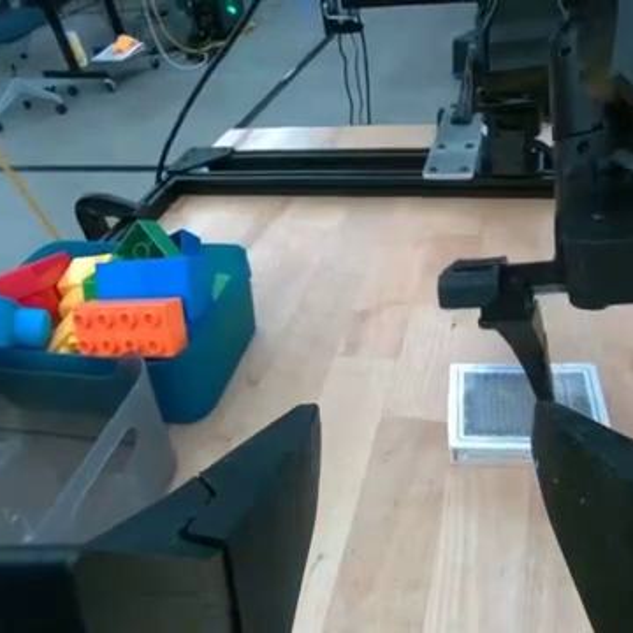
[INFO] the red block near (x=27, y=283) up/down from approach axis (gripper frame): 5 centimeters down
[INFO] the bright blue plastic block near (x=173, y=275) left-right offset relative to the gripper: 13 centimeters left
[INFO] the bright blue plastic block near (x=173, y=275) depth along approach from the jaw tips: 23 centimeters
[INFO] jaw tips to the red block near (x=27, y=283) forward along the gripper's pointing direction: 28 centimeters
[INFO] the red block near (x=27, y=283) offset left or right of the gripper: 25 centimeters left
